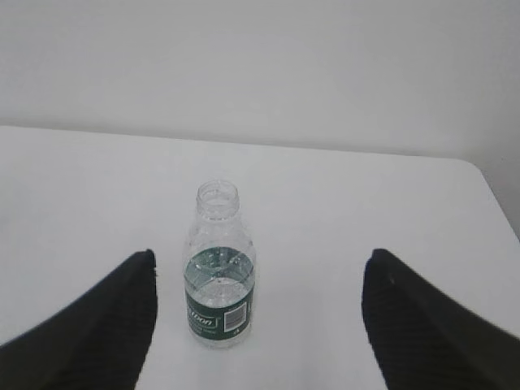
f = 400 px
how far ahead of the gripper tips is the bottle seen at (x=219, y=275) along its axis 14.3 centimeters
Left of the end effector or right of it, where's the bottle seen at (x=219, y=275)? Left
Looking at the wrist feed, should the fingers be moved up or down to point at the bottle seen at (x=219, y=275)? Down
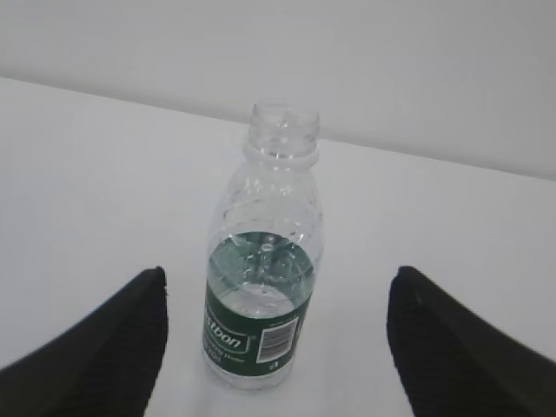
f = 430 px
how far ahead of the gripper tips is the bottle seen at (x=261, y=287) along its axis 6.4 centimeters
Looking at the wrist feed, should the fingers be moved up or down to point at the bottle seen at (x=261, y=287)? Down
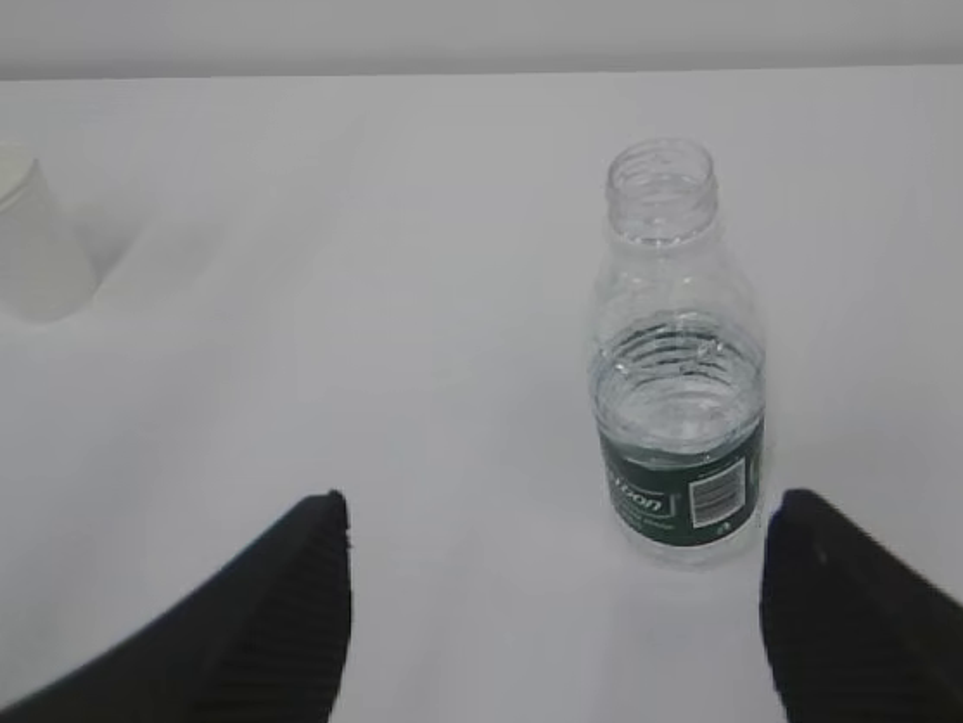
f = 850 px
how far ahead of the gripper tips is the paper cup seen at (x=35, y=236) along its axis 34.2 centimeters
